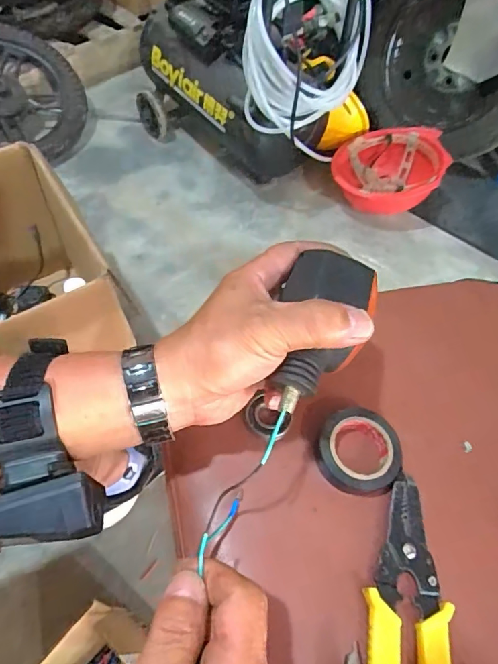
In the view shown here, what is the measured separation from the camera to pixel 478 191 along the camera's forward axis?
1.089 m

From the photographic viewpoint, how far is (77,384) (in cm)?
25.9

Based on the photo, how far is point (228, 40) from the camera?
90.0 centimetres

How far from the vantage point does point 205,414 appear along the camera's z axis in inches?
11.02

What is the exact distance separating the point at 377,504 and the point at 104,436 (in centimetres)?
18.5

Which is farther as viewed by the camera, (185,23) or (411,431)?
(185,23)

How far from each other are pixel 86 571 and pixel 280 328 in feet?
2.061

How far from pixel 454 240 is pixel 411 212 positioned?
116 millimetres

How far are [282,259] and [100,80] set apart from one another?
1.286 m

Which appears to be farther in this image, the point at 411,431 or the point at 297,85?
the point at 297,85

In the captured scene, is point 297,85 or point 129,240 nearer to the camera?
point 297,85

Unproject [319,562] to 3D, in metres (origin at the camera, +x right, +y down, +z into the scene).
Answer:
(0.045, 0.148, 0.298)

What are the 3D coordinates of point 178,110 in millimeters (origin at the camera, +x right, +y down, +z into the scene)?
(-179, -565, 1187)

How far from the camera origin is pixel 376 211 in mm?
1012

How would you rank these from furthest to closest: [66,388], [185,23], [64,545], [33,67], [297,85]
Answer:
1. [33,67]
2. [185,23]
3. [297,85]
4. [64,545]
5. [66,388]

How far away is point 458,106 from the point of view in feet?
3.459

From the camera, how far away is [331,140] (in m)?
1.096

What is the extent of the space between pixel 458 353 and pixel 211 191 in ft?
2.830

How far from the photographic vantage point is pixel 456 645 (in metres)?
0.275

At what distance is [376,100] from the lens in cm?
115.3

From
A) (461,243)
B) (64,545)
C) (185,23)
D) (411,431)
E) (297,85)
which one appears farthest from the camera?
(461,243)

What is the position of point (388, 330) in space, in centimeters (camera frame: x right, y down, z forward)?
(11.5, -0.1, 38.6)

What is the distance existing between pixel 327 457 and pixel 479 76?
1.053 metres
